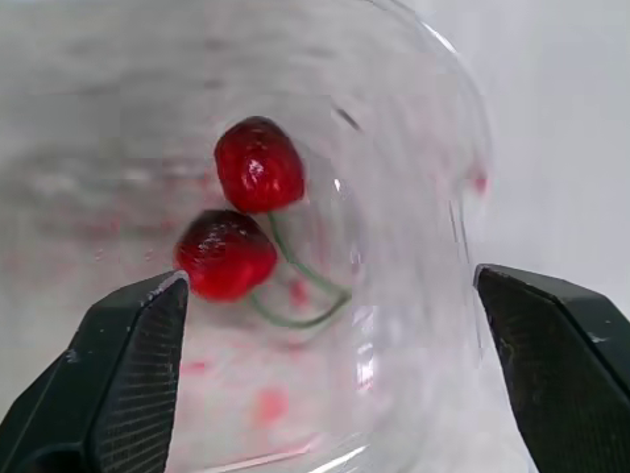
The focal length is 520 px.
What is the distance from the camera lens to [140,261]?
165 millimetres

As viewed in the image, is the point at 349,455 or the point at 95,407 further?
the point at 349,455

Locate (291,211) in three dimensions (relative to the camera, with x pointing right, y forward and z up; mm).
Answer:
(-8, 180, 9)

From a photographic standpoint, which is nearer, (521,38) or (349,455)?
(349,455)

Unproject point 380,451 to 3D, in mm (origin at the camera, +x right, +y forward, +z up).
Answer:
(22, 176, -73)

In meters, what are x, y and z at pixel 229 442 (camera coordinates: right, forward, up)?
(-0.028, 0.166, -0.067)

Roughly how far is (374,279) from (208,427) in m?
0.075

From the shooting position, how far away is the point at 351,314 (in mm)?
180

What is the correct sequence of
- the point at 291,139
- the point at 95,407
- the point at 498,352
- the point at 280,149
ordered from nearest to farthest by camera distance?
1. the point at 95,407
2. the point at 498,352
3. the point at 280,149
4. the point at 291,139

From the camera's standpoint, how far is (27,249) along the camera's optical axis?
0.516 feet

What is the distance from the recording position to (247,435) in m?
0.168

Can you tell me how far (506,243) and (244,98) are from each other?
4.27 inches

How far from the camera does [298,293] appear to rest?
0.177 m

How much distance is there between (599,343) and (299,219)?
121 millimetres

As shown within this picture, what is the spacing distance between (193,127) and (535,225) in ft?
0.430

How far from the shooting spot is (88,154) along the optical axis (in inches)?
6.46

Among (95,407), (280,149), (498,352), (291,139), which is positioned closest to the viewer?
(95,407)

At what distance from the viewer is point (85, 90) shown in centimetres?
16.6

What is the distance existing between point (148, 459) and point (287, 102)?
13.5cm

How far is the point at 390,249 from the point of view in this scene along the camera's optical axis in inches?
7.24

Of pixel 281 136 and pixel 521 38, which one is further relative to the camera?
pixel 521 38

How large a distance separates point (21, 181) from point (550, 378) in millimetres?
156

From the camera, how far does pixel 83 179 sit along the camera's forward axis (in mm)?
163
